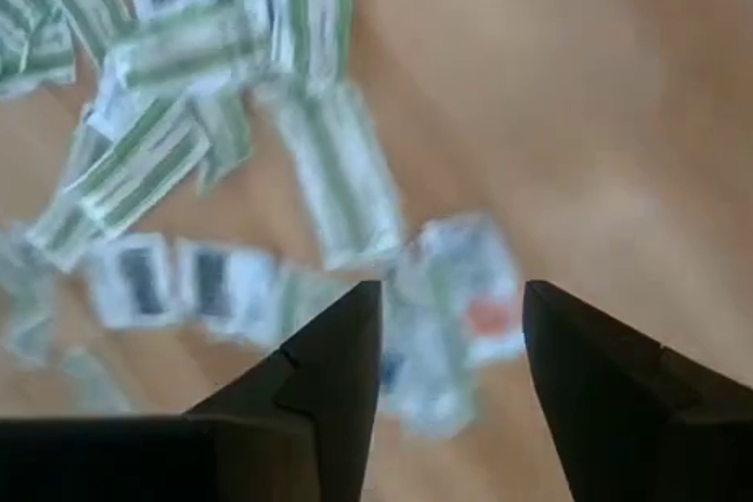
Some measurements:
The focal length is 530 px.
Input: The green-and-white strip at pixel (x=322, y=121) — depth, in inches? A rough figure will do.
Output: About 9 in from the camera.
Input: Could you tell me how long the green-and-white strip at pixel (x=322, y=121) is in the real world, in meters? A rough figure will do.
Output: 0.08 m.
